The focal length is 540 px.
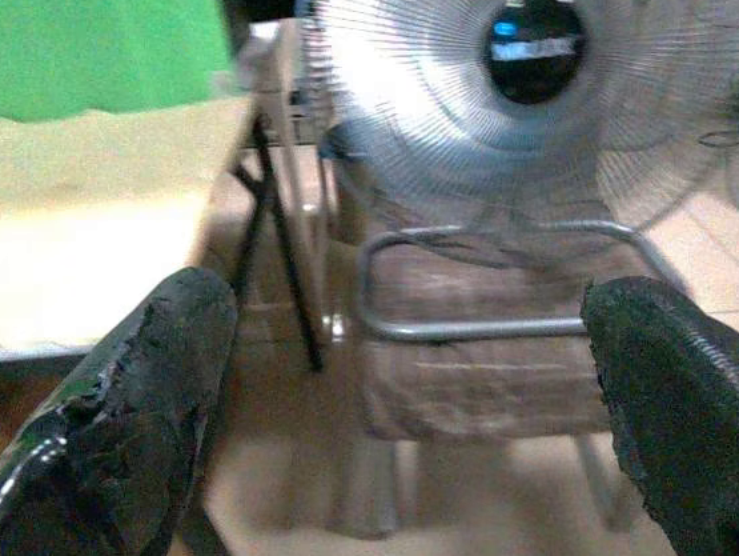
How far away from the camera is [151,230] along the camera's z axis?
353mm

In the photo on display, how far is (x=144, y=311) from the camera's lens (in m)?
0.077

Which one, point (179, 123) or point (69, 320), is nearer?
point (69, 320)

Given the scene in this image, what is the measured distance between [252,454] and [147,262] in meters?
0.701

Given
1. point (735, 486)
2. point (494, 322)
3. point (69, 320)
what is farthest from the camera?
point (494, 322)

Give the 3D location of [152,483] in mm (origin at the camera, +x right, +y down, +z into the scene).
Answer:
(-28, 26, 70)

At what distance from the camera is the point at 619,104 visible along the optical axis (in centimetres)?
47.4

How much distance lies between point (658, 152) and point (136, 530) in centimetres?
54.6

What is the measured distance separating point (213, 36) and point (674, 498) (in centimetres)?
51.9

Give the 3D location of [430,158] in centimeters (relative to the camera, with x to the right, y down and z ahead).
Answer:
(6.1, -12.1, 54.3)

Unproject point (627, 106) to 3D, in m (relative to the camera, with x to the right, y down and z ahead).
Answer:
(0.229, -0.153, 0.474)

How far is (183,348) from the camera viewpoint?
0.079 meters

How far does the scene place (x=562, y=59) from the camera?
0.466 m

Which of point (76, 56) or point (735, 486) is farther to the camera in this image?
point (76, 56)

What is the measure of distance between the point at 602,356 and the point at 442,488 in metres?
0.832

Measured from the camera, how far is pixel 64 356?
27.7cm

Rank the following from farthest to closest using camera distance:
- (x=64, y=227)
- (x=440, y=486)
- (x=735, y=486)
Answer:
(x=440, y=486), (x=64, y=227), (x=735, y=486)

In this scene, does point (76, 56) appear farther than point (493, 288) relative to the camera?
No

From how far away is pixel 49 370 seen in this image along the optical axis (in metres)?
0.282

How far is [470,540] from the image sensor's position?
2.643ft

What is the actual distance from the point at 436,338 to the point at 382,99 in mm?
254

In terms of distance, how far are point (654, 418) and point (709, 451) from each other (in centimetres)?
1.1

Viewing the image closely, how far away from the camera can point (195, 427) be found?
3.18 inches
